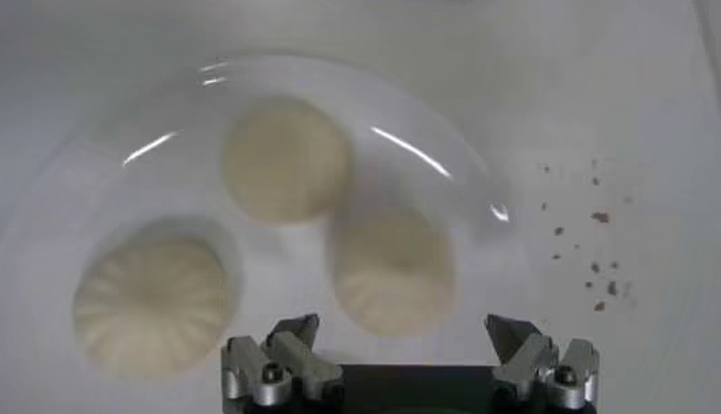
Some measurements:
point x=573, y=177 z-depth - 345 millimetres.
point x=295, y=223 camera depth - 301 millimetres.
the flat white round plate at x=26, y=240-to-point x=24, y=89 depth gap - 39 millimetres.
point x=394, y=100 range from camera - 310 millimetres.
